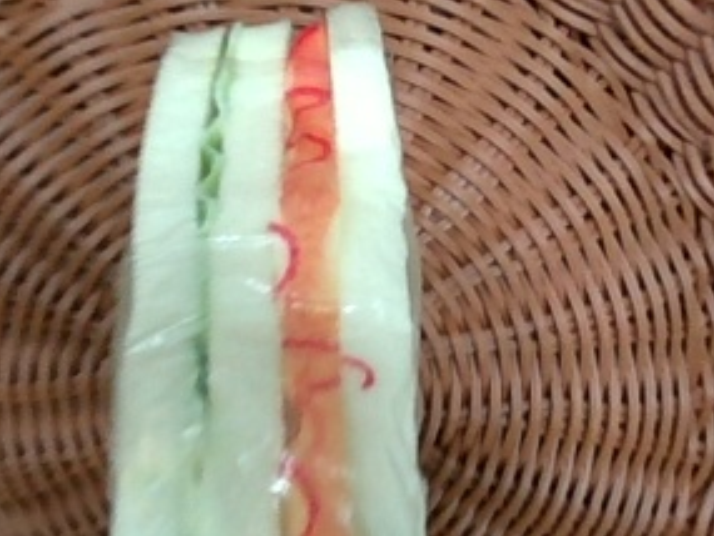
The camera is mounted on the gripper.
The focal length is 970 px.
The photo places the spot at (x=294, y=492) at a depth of 14.1 cm.
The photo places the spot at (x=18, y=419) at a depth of 24.1 cm.
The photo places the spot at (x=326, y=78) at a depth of 18.1 cm.
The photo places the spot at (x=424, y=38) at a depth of 22.7 cm.
